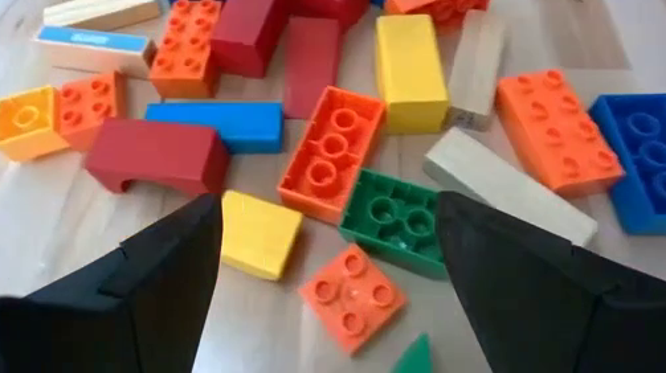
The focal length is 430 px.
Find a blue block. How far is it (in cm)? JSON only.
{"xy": [660, 195], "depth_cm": 18.2}
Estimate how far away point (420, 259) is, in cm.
17.8
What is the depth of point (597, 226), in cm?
19.7
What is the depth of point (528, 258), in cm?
7.1
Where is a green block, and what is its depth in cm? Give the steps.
Pixel: (388, 214)
Edge pixels: (389, 262), (415, 186)
Size in the image = √((415 - 389)² + (262 - 186)²) = 80 px
True size ≈ 3.6 cm
Distance = focal length · true size / size in the image = 430 · 3.6 / 80 = 19.4 cm
